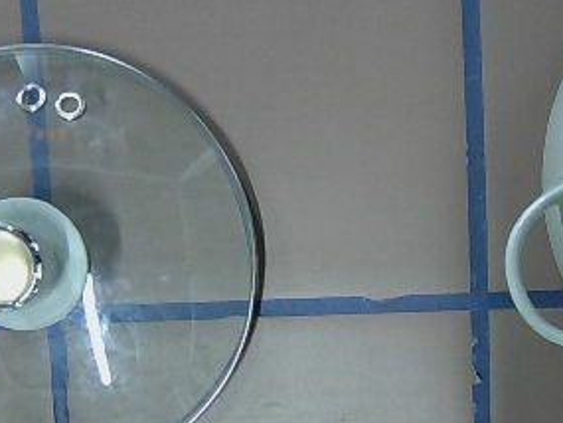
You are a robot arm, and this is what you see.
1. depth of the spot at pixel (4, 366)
20.8 inches
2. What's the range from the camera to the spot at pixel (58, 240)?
19.3 inches
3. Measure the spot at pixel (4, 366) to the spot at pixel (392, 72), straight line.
10.6 inches
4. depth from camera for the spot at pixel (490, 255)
19.2 inches
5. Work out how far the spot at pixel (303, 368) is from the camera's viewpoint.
19.8 inches
